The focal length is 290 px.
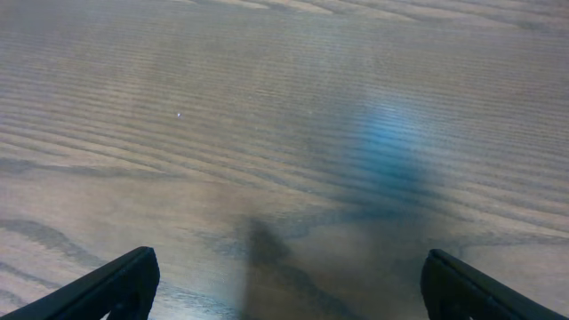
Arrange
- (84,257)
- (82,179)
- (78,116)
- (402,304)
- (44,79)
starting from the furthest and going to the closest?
(44,79), (78,116), (82,179), (84,257), (402,304)

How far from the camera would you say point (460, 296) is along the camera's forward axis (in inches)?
2.90

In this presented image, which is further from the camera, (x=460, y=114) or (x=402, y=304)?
(x=460, y=114)

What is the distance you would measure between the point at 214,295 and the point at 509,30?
1.012 ft

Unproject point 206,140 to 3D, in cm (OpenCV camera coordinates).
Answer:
(-6.0, -1.5, 21.6)

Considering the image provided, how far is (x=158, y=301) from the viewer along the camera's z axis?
0.169m

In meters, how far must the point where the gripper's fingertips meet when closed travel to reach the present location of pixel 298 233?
0.086

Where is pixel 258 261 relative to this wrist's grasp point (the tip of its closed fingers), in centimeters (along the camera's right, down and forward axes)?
(-1.6, 2.7, 8.0)

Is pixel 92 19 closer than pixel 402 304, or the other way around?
pixel 402 304

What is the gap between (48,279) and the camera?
0.588 ft

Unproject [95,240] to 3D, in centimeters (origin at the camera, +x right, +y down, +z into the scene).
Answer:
(-12.6, 5.2, 18.8)

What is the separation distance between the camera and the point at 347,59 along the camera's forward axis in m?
0.242

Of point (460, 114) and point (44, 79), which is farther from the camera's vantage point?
point (44, 79)

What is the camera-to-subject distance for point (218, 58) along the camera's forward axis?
0.253 meters

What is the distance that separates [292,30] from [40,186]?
237 millimetres

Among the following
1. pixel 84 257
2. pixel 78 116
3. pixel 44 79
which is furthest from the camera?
pixel 44 79

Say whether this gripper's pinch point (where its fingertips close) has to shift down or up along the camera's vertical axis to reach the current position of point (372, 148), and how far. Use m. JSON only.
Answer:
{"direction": "up", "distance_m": 0.043}

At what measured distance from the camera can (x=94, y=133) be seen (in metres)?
0.226

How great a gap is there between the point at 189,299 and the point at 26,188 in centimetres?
15.3

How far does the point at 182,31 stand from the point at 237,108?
0.111 metres

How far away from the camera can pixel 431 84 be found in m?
0.224

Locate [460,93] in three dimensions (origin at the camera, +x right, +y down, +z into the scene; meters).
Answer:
(0.132, -0.051, 0.218)

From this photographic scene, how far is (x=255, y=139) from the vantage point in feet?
0.700

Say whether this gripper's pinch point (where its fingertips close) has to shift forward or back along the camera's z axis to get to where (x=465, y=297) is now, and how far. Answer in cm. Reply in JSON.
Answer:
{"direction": "back", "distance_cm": 2.3}

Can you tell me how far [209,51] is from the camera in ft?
0.844

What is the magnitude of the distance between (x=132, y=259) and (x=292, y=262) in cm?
10.8

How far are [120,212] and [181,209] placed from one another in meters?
0.043
